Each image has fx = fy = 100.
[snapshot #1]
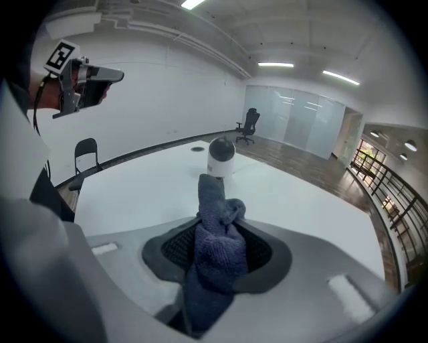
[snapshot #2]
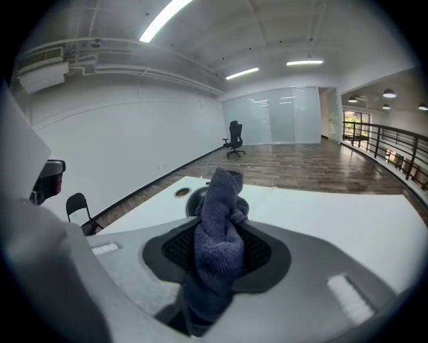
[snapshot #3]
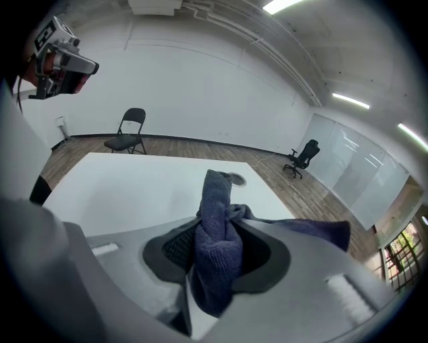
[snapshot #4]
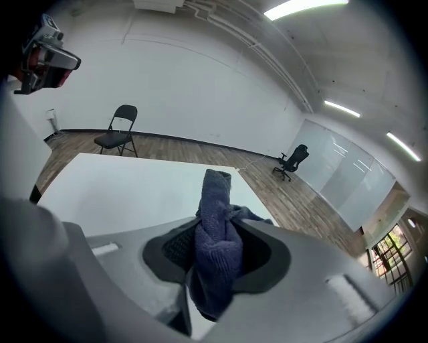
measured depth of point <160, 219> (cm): 15.9
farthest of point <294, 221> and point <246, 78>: point <246, 78>
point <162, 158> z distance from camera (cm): 161.7
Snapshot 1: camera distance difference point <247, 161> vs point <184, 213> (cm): 20.9
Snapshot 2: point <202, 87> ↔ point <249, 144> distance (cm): 292.6
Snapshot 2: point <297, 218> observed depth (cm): 16.1
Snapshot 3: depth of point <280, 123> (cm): 286.0
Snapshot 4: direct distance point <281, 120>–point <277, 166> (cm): 164.9
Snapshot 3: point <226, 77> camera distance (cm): 185.0
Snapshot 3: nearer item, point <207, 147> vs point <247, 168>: point <247, 168>
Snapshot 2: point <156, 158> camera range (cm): 239.4
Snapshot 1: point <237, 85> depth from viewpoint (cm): 341.9
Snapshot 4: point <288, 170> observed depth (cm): 234.6
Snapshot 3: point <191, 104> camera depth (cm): 206.1
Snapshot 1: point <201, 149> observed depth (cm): 47.3
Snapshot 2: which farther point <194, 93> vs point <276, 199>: point <194, 93>
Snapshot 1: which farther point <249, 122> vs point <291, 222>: point <249, 122>
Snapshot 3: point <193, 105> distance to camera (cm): 208.3
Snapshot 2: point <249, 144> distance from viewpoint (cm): 425.0
